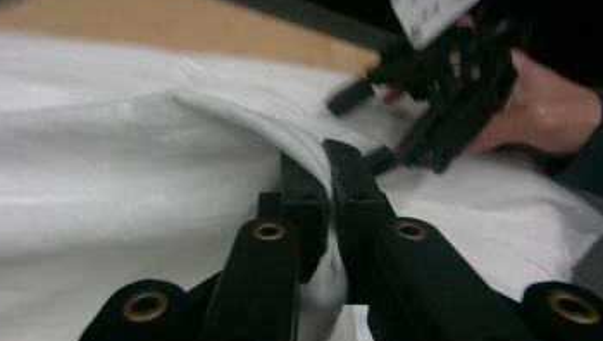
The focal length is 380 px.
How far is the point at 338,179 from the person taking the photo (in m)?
0.094

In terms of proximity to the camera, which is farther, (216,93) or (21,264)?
(216,93)

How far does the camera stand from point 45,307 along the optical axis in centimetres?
22.2

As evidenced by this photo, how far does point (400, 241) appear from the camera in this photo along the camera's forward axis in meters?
0.073

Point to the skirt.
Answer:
[262,126]

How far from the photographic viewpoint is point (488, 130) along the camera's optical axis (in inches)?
11.09

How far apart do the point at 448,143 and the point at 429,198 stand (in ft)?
0.190

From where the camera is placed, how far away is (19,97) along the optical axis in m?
0.331

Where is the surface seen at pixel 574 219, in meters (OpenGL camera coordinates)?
(0.200, -0.036, -0.284)

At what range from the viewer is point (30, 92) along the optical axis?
1.101 ft

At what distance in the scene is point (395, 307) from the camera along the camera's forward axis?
0.219ft

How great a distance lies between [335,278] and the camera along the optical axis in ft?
0.286

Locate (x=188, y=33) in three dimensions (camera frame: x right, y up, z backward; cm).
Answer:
(-12.7, 15.4, -41.0)

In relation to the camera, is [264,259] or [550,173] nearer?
[264,259]

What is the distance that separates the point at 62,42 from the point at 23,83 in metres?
0.070

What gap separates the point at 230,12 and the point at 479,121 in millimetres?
318
